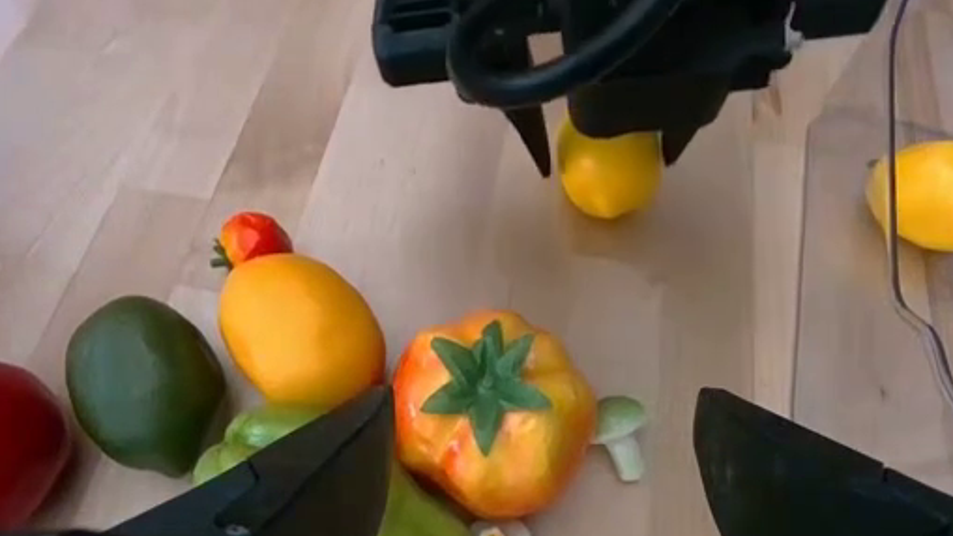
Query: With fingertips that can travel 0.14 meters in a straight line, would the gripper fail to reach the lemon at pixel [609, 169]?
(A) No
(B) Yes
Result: B
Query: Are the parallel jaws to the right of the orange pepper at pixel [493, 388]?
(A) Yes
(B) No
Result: A
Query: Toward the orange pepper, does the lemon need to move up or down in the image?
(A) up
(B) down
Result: B
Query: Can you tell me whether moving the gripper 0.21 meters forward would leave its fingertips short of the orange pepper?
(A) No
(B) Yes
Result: A
